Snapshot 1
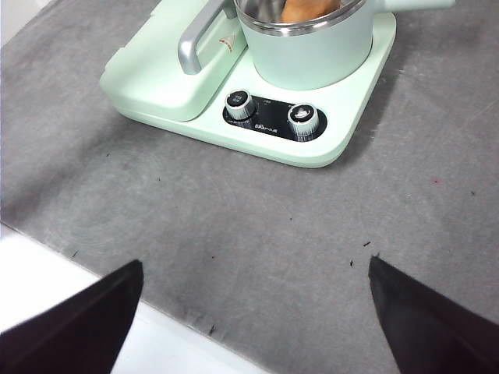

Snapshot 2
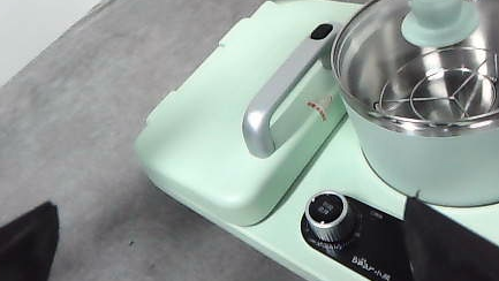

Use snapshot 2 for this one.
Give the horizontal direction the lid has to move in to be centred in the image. left
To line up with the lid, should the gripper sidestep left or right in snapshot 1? left
